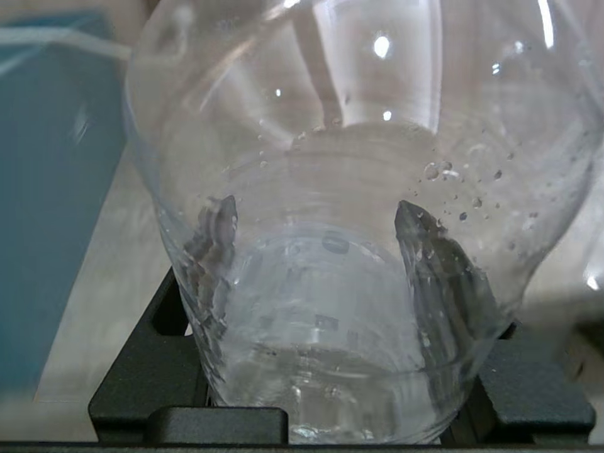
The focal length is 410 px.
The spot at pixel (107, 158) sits 52.7 cm from the camera.
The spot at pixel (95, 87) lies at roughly 49.7 cm from the camera.
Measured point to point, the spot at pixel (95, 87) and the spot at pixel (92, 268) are 25.1 cm apart.
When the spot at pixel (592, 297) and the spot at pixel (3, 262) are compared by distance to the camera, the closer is the spot at pixel (3, 262).
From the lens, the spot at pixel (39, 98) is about 33.0 cm away.
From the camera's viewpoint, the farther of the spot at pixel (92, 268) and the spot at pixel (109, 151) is the spot at pixel (109, 151).
